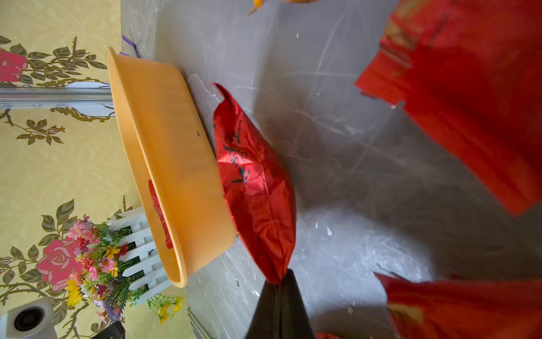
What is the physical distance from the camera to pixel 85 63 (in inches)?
20.39

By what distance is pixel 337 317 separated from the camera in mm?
132

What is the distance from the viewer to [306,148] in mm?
119

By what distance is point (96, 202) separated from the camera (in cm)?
58.0

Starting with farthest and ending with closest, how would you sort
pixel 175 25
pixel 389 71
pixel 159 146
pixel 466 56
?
pixel 175 25 → pixel 159 146 → pixel 389 71 → pixel 466 56

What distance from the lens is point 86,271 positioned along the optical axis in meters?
0.42

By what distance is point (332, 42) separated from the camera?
9.3 cm

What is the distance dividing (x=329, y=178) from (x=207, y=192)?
0.369 feet

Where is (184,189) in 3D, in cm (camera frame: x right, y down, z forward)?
(-7.6, 1.5, 16.0)

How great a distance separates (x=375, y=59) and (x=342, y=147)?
0.04 m

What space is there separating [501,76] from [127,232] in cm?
59.8

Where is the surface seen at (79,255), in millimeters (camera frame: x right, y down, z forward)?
(-444, 179, 429)

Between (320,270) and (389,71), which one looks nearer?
(389,71)

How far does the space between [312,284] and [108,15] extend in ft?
2.09

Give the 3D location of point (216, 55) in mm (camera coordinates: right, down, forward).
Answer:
(-53, -95, 170)

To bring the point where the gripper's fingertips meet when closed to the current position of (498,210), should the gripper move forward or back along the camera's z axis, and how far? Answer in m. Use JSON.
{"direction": "back", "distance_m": 0.031}

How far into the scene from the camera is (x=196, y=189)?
0.549ft

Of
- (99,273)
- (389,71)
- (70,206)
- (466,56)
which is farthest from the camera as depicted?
(70,206)

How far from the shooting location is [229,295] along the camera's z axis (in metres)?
0.29

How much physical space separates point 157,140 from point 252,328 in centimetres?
15.3

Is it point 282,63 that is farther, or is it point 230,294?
point 230,294

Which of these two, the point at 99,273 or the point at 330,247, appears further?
the point at 99,273

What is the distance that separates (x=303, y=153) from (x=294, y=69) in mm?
47

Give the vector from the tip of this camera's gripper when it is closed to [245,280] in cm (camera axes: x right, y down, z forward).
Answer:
(-3.7, 7.4, 13.7)

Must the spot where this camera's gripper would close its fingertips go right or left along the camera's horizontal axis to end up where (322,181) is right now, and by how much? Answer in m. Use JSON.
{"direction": "right", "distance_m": 0.028}

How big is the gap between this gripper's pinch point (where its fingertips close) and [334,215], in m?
0.05

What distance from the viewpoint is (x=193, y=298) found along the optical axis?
0.52 meters
